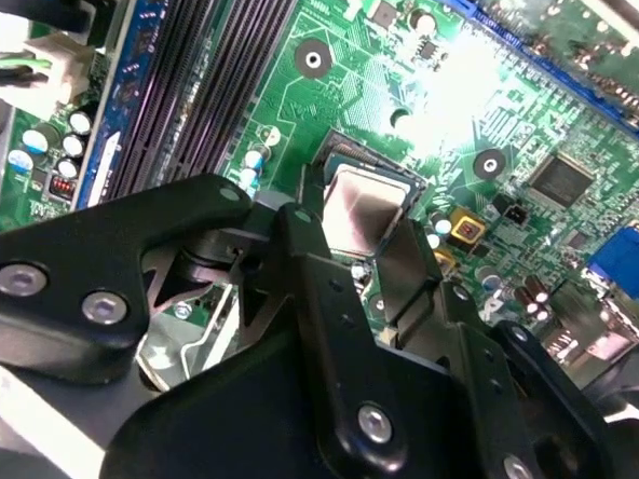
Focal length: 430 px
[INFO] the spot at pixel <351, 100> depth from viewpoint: 14.6 cm
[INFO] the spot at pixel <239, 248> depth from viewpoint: 10.8 cm
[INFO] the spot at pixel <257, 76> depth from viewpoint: 13.9 cm
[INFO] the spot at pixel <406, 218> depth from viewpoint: 15.3 cm
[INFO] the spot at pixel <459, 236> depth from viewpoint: 16.5 cm
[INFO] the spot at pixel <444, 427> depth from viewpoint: 7.8 cm
